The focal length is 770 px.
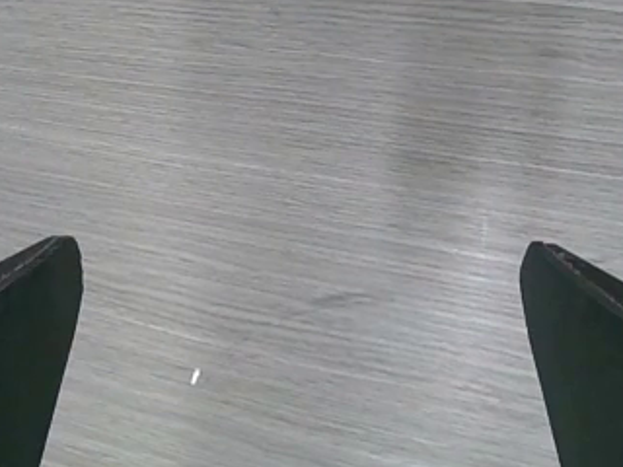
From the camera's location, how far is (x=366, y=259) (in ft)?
1.09

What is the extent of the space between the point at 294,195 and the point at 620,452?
9.59 inches

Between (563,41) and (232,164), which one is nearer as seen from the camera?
(563,41)

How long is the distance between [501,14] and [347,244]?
11.6cm

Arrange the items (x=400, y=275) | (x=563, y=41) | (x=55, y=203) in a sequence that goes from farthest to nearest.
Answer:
(x=55, y=203)
(x=400, y=275)
(x=563, y=41)

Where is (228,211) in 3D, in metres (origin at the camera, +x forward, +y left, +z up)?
(0.351, 0.038, 0.011)

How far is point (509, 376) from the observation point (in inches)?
12.75

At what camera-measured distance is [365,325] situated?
340 millimetres

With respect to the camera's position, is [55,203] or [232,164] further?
[55,203]

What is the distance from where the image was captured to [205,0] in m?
0.34

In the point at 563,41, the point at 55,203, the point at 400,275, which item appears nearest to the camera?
the point at 563,41

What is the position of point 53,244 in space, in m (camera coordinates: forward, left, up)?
(0.137, 0.046, -0.002)

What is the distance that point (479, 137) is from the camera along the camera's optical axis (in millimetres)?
309

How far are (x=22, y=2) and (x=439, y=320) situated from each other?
25.1 centimetres

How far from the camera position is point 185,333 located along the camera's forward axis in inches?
14.53

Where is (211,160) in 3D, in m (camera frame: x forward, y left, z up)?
(0.349, 0.046, 0.034)

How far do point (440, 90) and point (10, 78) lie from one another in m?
0.22

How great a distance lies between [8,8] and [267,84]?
0.472 feet

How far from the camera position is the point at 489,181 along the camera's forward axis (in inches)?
12.27

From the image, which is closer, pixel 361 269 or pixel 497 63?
pixel 497 63

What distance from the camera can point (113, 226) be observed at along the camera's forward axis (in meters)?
0.37

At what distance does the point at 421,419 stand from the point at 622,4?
19.0cm

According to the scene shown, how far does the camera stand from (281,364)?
35.6cm
